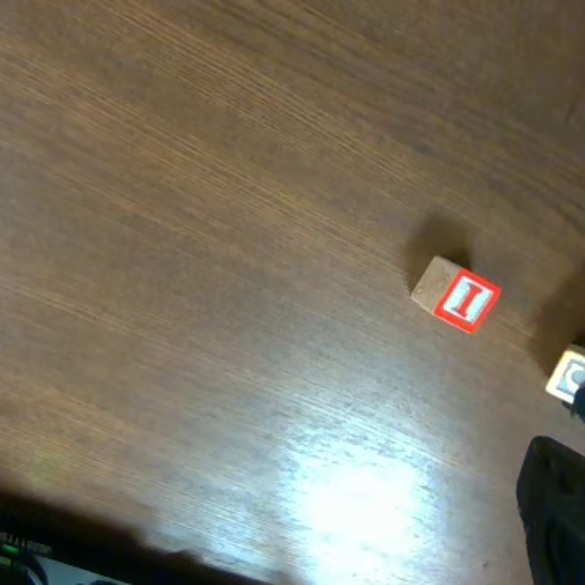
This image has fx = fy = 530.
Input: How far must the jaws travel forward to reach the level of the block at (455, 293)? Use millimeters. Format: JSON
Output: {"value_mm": 193}
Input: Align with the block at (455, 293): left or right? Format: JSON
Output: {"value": "right"}
